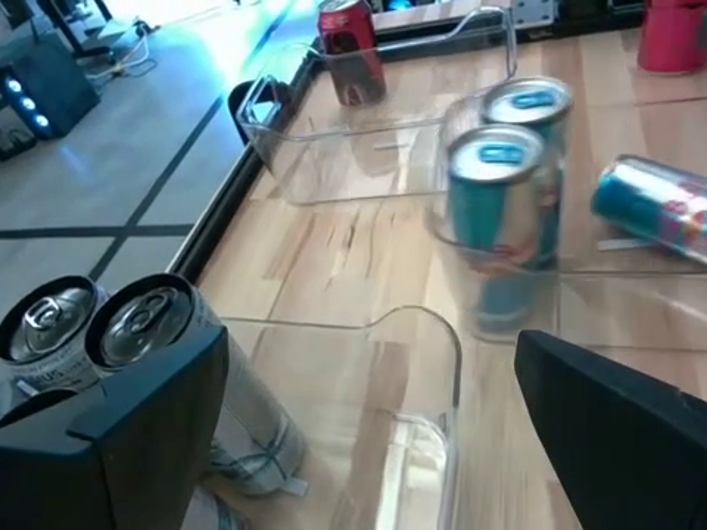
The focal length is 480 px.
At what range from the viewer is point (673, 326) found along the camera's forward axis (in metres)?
0.32

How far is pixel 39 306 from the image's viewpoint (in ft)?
0.78

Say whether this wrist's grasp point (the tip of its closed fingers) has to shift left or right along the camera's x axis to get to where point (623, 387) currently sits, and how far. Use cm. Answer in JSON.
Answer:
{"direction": "right", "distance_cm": 3.8}

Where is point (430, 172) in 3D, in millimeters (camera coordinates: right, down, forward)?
(79, -95, 497)

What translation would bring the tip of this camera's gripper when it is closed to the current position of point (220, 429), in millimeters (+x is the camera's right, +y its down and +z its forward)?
(-73, 64, 130)

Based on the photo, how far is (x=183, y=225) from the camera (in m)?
2.04

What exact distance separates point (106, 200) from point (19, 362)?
2439mm

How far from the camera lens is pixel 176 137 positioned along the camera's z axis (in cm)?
264.3

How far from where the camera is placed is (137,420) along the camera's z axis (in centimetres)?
6.5

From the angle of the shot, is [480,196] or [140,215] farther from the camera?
[140,215]

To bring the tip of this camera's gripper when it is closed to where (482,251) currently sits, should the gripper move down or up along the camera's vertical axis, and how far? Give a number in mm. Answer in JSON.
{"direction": "up", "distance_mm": 29}

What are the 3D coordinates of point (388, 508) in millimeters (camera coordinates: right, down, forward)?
(21, 147, 286)

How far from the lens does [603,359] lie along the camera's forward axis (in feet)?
0.29

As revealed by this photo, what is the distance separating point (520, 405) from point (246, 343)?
0.716 feet

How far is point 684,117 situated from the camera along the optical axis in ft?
1.51

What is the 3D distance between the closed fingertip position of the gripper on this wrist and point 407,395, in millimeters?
237

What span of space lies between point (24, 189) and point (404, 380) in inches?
122.42

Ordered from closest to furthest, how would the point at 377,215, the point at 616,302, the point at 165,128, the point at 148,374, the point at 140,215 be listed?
the point at 148,374 → the point at 616,302 → the point at 377,215 → the point at 140,215 → the point at 165,128

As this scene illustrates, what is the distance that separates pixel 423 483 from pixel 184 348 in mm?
246

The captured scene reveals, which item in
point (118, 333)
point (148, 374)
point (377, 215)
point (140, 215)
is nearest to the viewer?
point (148, 374)

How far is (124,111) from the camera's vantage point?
309.6cm

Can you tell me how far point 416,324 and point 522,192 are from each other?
0.465 ft

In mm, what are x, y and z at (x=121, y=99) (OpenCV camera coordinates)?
(-1623, -1158, 3254)

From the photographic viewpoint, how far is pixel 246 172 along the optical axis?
56.2cm

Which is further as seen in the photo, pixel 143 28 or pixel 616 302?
pixel 143 28

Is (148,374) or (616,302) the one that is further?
(616,302)

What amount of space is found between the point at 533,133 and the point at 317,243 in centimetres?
23.9
